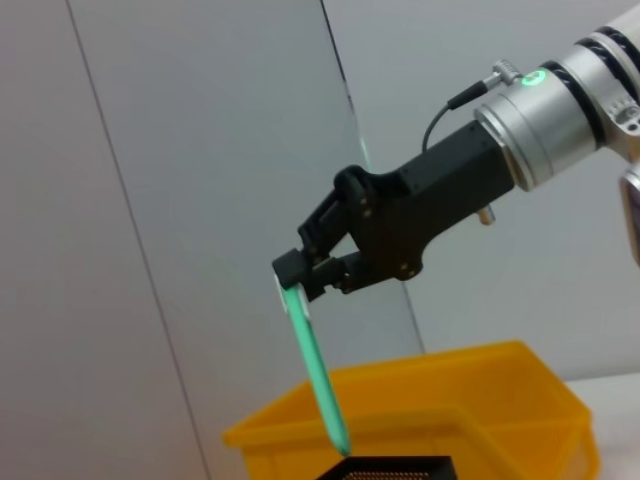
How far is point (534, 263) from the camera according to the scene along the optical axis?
2.720ft

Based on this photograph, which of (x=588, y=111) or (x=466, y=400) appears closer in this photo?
(x=588, y=111)

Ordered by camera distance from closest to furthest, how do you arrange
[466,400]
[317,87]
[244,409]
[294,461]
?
[294,461] < [466,400] < [244,409] < [317,87]

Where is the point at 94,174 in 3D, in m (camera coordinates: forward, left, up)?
(0.556, 0.171, 0.050)

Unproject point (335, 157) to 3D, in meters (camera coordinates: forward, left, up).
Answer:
(0.849, -0.018, 0.096)

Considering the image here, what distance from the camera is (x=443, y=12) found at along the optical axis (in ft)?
2.734

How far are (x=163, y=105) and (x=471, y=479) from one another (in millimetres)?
398

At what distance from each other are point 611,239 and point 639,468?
29.8 centimetres

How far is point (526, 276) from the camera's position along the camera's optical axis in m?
0.836

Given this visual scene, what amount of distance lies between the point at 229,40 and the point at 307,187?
17.2cm

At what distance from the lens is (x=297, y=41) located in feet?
2.754

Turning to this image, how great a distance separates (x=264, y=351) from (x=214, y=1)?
1.144 ft

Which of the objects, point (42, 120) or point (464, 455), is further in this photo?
point (42, 120)

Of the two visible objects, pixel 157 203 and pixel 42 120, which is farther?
pixel 157 203

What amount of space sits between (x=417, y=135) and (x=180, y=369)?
0.432 metres

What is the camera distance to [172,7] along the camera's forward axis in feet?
2.215

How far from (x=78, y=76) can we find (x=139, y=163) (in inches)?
3.19

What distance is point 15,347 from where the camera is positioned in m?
0.471

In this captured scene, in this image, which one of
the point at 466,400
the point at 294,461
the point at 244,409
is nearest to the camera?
the point at 294,461

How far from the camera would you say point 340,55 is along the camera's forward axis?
2.958 feet

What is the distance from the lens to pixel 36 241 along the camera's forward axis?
0.501 m

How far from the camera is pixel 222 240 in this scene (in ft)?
2.153

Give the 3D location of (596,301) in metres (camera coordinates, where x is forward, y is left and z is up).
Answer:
(0.805, -0.301, -0.068)
